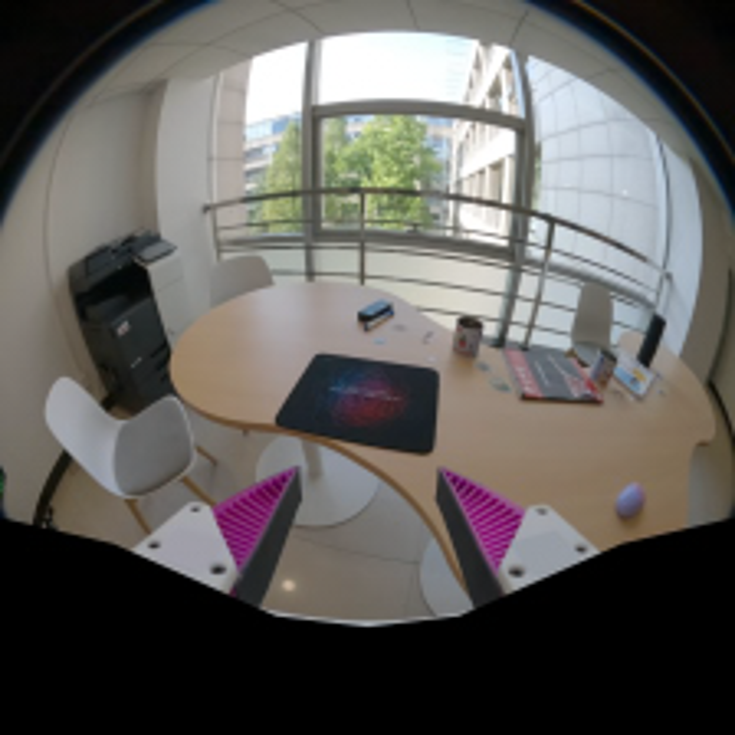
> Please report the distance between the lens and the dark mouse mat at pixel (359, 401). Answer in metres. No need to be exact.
0.57
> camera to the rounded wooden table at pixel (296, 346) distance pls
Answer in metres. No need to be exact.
0.75
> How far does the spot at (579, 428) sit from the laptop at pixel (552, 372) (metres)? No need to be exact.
0.20
